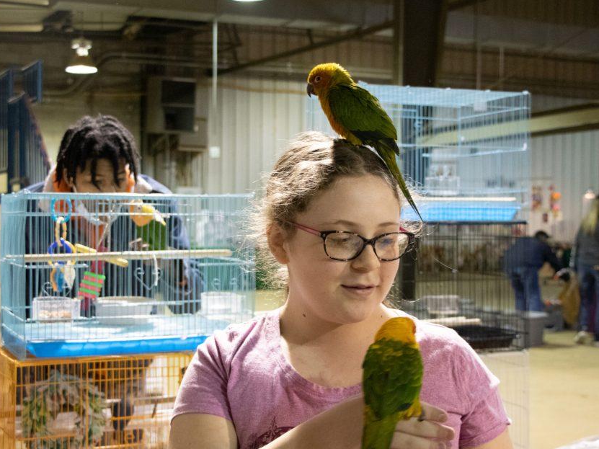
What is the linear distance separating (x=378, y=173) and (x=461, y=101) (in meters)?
3.40

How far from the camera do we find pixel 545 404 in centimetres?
461

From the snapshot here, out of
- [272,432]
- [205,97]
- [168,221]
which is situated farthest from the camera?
[205,97]

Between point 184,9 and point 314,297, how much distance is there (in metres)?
4.52

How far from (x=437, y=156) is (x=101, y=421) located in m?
2.89

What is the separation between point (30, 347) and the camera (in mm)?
2232

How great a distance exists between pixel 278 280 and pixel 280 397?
281 millimetres

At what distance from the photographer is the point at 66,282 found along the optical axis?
7.94ft

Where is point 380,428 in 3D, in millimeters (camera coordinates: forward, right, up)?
(685, 70, -175)

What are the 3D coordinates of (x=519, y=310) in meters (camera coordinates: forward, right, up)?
(5.82, 1.60, -0.62)

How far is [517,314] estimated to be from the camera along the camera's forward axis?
4.92 m

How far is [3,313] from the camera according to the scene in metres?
2.48

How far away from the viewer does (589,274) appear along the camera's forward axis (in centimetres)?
570

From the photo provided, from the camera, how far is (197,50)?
16.9ft

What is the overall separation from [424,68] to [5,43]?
2714mm

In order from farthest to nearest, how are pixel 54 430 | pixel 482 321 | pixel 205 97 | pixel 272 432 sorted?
pixel 205 97 > pixel 482 321 > pixel 54 430 > pixel 272 432

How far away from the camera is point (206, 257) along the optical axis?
8.87 ft

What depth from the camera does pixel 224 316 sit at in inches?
100

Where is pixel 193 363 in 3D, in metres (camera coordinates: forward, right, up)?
(1.01, -0.13, -0.18)

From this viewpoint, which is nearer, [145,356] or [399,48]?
[145,356]

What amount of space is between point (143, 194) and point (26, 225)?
1.20 ft

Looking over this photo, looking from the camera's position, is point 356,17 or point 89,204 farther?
point 356,17

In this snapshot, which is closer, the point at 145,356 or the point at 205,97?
the point at 145,356
